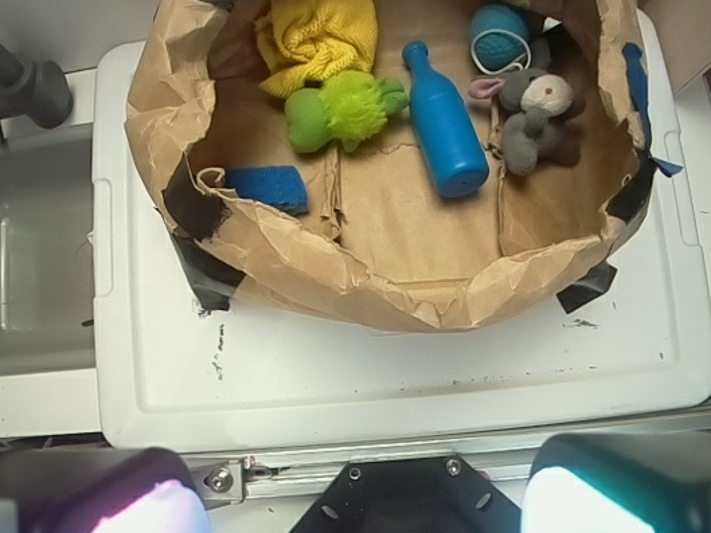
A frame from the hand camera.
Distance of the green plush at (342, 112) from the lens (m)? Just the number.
0.259

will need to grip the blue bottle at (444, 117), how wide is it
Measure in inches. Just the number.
1.3

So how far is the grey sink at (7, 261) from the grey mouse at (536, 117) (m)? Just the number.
0.446

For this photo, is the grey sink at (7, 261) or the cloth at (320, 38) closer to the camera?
cloth

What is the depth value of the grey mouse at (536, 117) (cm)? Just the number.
25.0

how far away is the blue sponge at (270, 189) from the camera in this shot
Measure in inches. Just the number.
10.6

